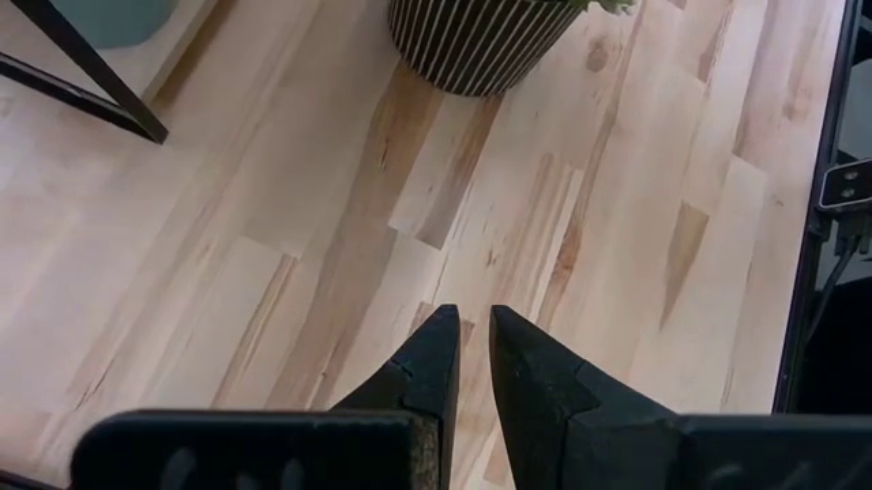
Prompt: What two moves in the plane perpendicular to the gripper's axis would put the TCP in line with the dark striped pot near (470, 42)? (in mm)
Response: right 10 millimeters; up 84 millimeters

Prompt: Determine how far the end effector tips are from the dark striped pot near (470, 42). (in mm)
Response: approximately 234 millimeters

